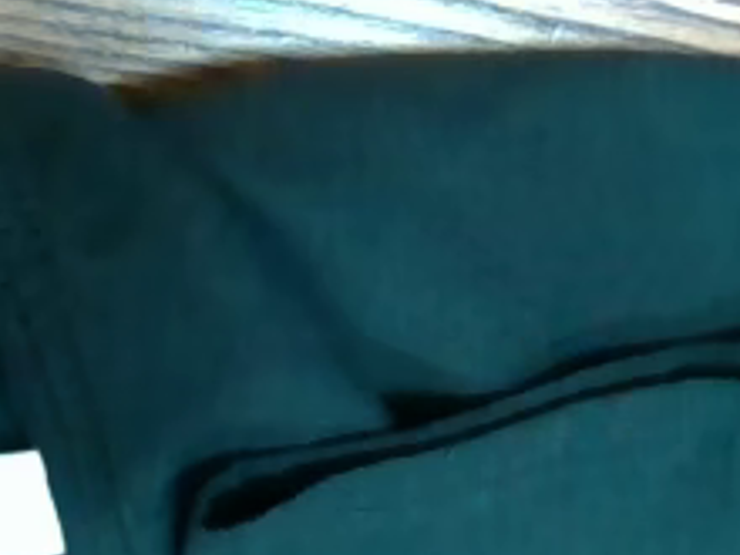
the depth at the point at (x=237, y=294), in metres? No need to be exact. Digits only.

0.20

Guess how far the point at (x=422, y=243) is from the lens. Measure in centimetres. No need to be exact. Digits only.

21

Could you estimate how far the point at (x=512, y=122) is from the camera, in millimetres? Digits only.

208

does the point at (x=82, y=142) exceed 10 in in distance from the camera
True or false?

False.

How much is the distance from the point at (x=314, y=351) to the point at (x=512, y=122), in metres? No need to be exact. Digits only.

0.06

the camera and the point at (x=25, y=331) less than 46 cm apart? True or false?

True.

